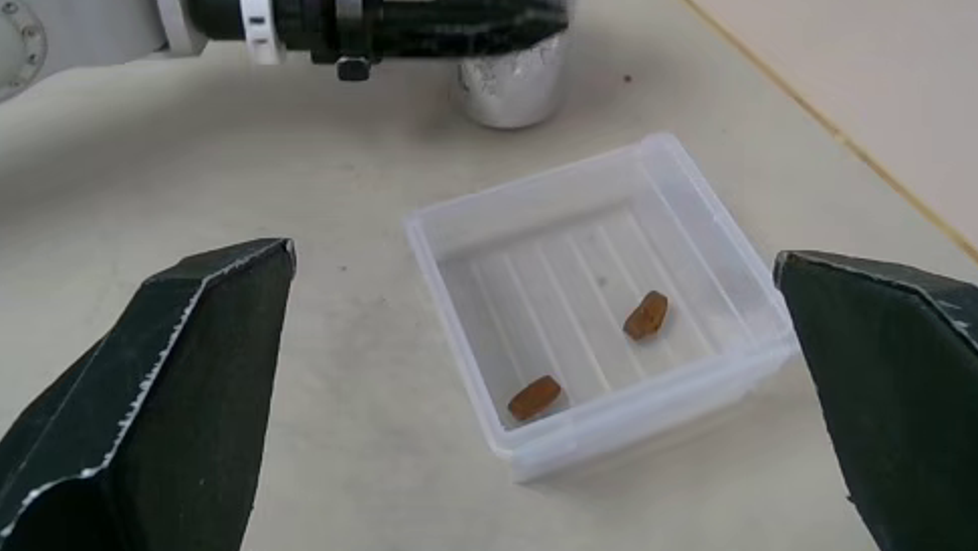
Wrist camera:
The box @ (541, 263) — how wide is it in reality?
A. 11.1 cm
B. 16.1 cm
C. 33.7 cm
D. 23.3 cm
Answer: A. 11.1 cm
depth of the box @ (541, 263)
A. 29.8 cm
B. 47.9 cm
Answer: A. 29.8 cm
